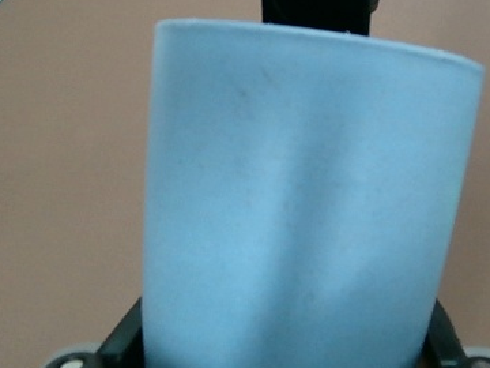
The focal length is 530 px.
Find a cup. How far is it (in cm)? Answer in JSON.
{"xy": [308, 158], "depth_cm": 10.4}
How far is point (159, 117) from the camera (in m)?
0.118
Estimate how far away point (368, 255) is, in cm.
11.3
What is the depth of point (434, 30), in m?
0.719
